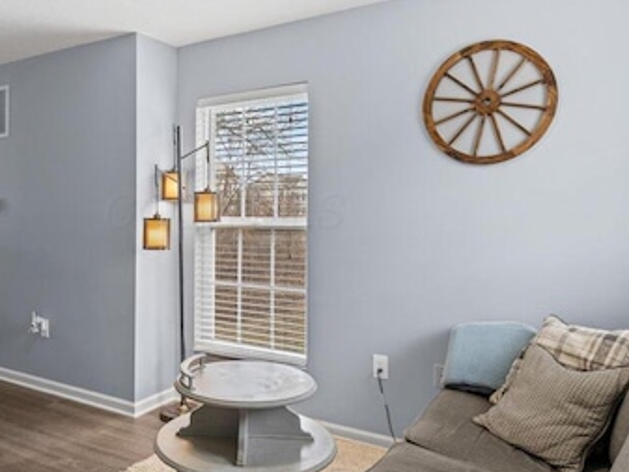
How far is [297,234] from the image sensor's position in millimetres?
3465

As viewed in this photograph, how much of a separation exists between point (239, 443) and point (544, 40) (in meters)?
2.24

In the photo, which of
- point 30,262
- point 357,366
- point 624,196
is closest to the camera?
point 624,196

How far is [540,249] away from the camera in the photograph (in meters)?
2.85

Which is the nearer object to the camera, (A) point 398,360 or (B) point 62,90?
(A) point 398,360

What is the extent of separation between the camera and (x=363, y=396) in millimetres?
3253

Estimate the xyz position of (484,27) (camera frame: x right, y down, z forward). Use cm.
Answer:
(81, -102, 291)

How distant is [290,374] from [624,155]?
1725 mm

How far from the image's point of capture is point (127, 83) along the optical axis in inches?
136

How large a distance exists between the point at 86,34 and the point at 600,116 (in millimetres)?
2879

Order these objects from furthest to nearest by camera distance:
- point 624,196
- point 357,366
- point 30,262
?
point 30,262 → point 357,366 → point 624,196

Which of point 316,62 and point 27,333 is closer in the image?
point 316,62

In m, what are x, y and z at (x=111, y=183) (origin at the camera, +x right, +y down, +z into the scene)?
(-1.33, -0.34, 3.54)

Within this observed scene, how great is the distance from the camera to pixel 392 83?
3.10 m

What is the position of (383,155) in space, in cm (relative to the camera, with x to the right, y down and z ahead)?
(35, -43, 314)

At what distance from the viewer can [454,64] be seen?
2.95 meters

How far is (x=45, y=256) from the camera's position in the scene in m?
3.83

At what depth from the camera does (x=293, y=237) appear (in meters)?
3.47

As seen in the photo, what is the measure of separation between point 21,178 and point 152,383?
179cm

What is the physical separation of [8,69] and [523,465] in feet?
13.4

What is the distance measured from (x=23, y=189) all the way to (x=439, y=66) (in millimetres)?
2957

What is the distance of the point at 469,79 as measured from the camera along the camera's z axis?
2934 millimetres
